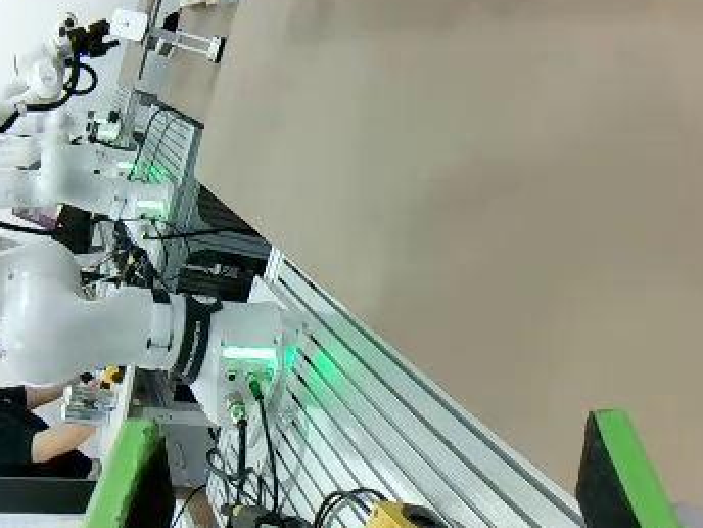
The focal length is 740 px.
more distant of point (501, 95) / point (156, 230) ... point (156, 230)
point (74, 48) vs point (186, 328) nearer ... point (186, 328)
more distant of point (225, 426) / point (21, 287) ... point (225, 426)
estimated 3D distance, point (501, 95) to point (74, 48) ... 181.5 cm
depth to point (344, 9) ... 72.0 cm
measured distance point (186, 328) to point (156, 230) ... 115.9 cm
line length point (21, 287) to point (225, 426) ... 37.3 cm
